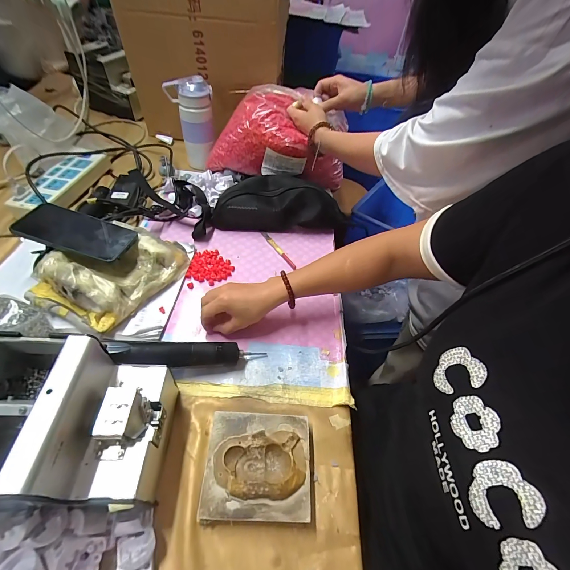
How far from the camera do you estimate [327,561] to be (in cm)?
29.7

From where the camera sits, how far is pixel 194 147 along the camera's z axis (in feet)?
2.54

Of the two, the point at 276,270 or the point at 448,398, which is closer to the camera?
the point at 448,398

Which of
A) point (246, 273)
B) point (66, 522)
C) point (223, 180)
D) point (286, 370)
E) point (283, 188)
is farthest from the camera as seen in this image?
point (223, 180)

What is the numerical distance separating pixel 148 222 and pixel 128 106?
0.75 m

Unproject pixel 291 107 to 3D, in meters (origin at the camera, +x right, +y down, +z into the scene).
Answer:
(0.015, -0.395, 0.646)

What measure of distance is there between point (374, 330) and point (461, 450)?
2.552ft

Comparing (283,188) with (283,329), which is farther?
(283,188)

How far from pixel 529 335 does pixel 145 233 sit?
54.3 cm

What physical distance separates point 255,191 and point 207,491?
20.16 inches

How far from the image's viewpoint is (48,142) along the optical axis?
758 mm

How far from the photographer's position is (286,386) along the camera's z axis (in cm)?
40.7

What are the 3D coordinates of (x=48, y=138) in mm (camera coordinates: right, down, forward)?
(-628, -389, 770)

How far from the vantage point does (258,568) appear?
0.29 metres

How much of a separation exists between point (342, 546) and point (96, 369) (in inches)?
12.71

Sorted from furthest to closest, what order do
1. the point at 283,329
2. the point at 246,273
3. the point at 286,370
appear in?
the point at 246,273
the point at 283,329
the point at 286,370

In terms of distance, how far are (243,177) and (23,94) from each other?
0.61 meters

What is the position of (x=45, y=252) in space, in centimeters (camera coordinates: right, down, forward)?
(-38.6, -5.2, 46.9)

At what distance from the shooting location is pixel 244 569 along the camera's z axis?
288mm

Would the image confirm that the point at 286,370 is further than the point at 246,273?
No

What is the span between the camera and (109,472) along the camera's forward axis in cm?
26.4

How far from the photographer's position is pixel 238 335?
0.45 metres

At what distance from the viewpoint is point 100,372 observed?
312 millimetres
